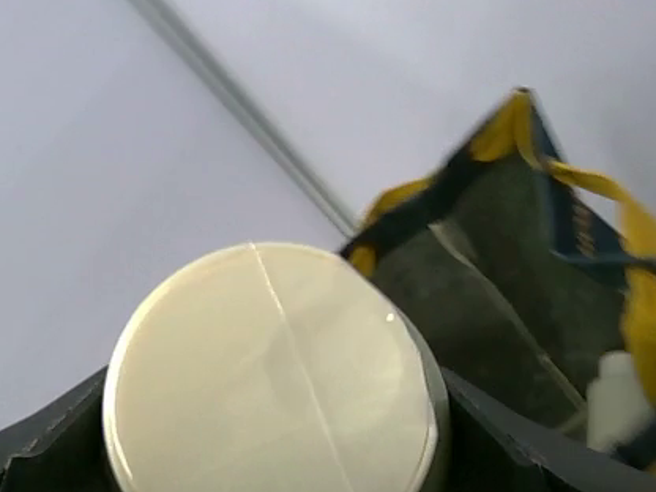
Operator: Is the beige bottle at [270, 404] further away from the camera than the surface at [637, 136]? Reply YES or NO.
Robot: NO
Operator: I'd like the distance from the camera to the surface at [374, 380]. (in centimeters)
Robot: about 10.7 cm
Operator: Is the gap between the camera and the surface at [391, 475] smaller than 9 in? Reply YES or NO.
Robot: YES
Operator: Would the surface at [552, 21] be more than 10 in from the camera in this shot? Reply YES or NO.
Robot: YES
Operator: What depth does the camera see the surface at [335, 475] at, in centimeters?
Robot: about 9.7 cm
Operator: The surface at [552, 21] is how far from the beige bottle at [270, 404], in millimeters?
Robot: about 495 mm
